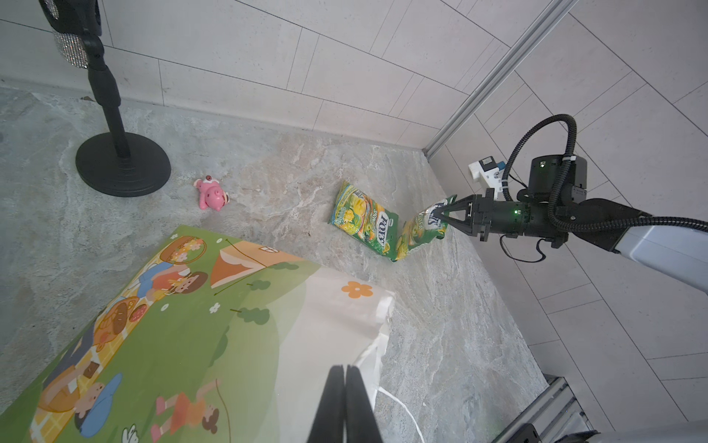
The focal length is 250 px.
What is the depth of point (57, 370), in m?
0.22
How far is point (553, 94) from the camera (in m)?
0.61
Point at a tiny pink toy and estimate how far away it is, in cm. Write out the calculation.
Pixel: (212, 196)
Edges: (207, 175), (216, 210)
Apparent span = √((216 − 207)² + (210 − 175)²) = 36 px
Actual span ≈ 6.1 cm
Distance from the camera = focal length × actual span / apparent span = 250 × 6.1 / 36 = 42.4 cm
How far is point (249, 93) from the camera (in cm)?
53.5
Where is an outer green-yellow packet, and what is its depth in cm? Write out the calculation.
Pixel: (360, 216)
Edges: (335, 200), (395, 238)
Apparent span = √((395 − 335)² + (238 − 200)²) = 71 px
Actual span ≈ 17.0 cm
Distance from the camera = focal length × actual span / apparent span = 250 × 17.0 / 71 = 59.9 cm
